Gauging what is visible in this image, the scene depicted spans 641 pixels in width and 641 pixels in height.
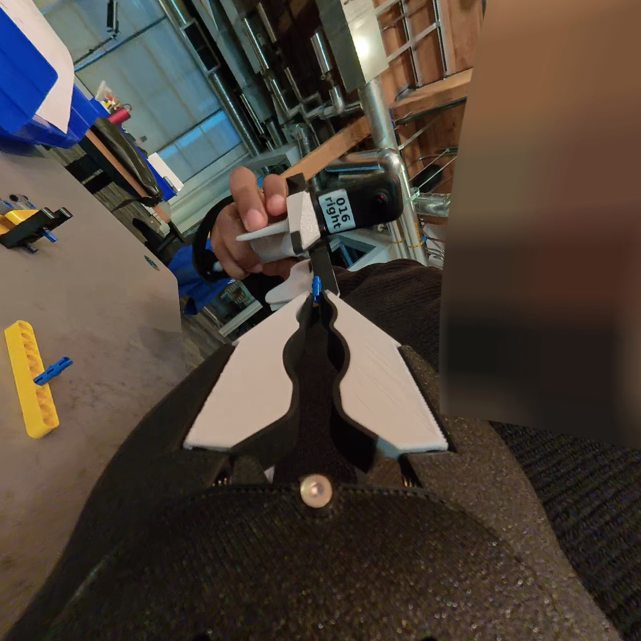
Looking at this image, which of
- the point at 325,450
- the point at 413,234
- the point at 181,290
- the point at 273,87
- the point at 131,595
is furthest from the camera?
the point at 273,87

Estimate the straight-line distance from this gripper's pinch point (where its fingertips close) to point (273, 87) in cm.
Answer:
485.3

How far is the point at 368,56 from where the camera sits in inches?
85.52

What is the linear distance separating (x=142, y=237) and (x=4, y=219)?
340.2 cm

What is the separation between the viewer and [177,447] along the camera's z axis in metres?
0.063

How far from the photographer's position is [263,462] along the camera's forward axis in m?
0.069

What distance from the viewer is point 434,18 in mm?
2362

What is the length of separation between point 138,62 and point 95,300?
7.348 meters

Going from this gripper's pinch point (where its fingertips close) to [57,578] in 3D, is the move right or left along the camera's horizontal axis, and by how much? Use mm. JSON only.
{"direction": "left", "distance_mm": 44}

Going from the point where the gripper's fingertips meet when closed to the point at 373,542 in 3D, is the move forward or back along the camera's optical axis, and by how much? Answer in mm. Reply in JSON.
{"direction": "back", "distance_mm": 107}

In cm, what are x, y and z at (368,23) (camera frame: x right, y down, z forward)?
(37.2, -230.2, 208.7)

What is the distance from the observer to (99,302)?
24.9 centimetres

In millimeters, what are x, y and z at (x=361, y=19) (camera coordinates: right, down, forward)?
(312, -2301, 2054)

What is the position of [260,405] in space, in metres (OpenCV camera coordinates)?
(-0.016, 0.023, 0.074)

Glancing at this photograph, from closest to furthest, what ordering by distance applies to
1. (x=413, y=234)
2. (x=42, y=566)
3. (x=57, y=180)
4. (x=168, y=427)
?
1. (x=168, y=427)
2. (x=42, y=566)
3. (x=57, y=180)
4. (x=413, y=234)

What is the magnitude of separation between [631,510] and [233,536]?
0.678 feet

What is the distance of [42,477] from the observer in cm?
11.3

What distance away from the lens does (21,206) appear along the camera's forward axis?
20.5 cm

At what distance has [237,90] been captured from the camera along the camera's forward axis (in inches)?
191.04

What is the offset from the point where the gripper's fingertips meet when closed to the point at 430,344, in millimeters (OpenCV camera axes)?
(102, 36, 96)

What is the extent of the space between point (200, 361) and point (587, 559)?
2763 millimetres

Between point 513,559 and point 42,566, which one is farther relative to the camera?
point 42,566

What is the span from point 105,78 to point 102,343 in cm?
734.4

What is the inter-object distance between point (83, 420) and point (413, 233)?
3160 millimetres

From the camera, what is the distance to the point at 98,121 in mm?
1176

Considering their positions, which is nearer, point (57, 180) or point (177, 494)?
point (177, 494)
